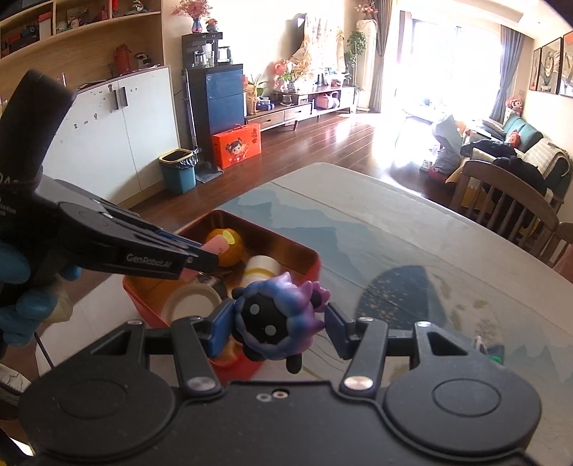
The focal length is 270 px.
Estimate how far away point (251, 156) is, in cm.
242.7
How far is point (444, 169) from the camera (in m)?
2.027
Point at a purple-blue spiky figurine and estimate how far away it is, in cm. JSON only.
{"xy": [277, 324], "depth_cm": 12.9}
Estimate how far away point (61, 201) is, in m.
0.104
